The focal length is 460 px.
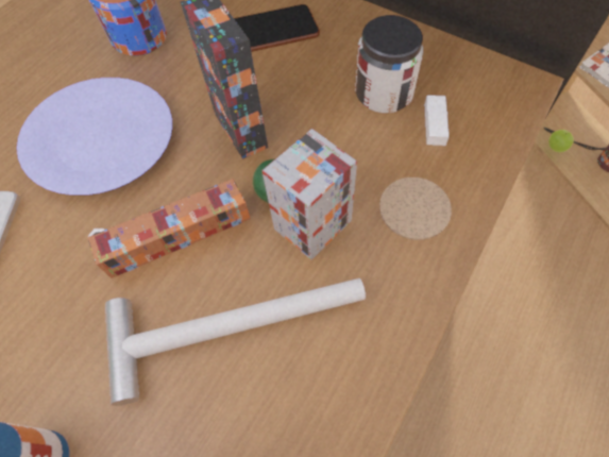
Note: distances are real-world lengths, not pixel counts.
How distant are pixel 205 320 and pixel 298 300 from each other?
0.102 m

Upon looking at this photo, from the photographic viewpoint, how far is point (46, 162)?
0.638 metres

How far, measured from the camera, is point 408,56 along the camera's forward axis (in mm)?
586

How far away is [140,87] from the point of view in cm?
68.9

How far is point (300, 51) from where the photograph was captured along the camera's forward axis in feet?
2.418

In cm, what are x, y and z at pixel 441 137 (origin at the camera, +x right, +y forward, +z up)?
(18.9, 62.5, 12.5)

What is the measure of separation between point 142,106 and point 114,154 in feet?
0.275

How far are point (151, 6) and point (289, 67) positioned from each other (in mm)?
211

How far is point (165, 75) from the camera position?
28.37 inches

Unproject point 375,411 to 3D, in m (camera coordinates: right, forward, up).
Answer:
(0.076, 0.476, -0.194)

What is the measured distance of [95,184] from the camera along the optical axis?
2.016 feet

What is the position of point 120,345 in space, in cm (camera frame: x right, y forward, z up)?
(-19.2, 49.8, -12.4)

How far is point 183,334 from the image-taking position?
502 mm

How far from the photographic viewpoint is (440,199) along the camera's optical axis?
0.593m

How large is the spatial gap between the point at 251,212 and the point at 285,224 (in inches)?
2.98

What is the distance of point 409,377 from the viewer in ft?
1.611
